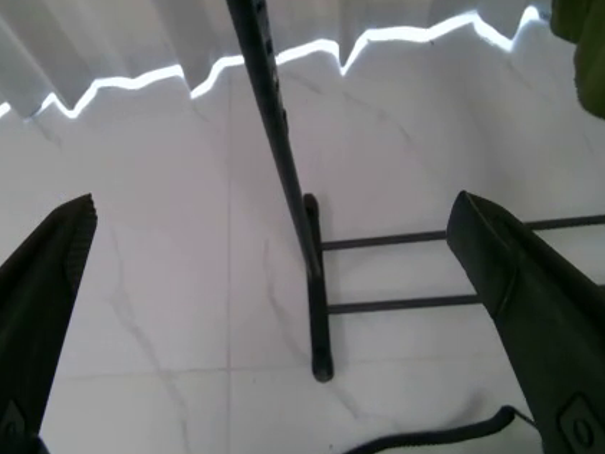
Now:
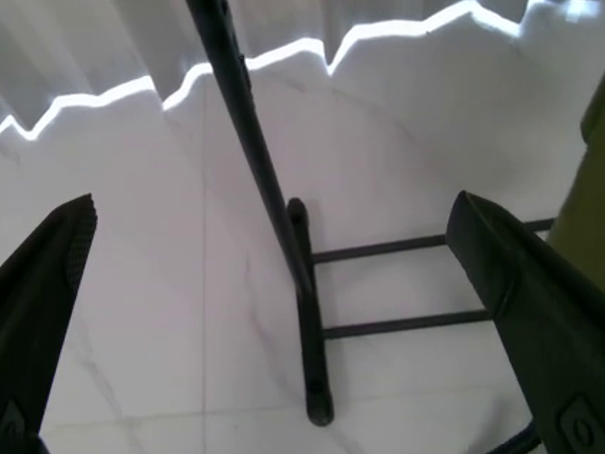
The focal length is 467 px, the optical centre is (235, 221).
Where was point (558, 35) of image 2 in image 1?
[548, 53]
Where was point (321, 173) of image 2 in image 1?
[332, 169]
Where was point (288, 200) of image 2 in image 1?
[303, 194]
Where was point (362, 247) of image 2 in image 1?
[365, 238]
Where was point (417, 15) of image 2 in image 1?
[423, 23]
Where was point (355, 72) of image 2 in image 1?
[366, 74]
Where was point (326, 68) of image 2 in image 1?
[340, 68]
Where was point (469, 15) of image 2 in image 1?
[470, 25]
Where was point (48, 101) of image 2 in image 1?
[87, 82]
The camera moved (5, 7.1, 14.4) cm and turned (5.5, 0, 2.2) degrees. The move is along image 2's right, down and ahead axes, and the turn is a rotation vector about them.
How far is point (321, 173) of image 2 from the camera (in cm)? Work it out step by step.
Match in image 1: (332, 169)
Lens distortion: small
Without the rotation = (332, 169) rotated by (-5.5, 0, -2.2) degrees = (330, 210)
Disparity in y = 210 - 173 = 37 px
Pixels from centre = 210 - 221 = -11 px
Depth = (focal length · move down - pixels from centre · move ahead) / disparity = (467 · 7.1 - (-11) · 14.4) / 37 = (3315.7 - (-158.4)) / 37 = 3474.1 / 37 = 93.9 cm
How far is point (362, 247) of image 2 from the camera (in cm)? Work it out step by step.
Match in image 1: (365, 238)
Lens distortion: small
Without the rotation = (365, 238) rotated by (-5.5, 0, -2.2) degrees = (367, 278)
Disparity in y = 278 - 247 = 31 px
Pixels from centre = 278 - 221 = 57 px
Depth = (focal length · move down - pixels from centre · move ahead) / disparity = (467 · 7.1 - 57 · 14.4) / 31 = (3315.7 - 820.8) / 31 = 2494.9 / 31 = 80.5 cm
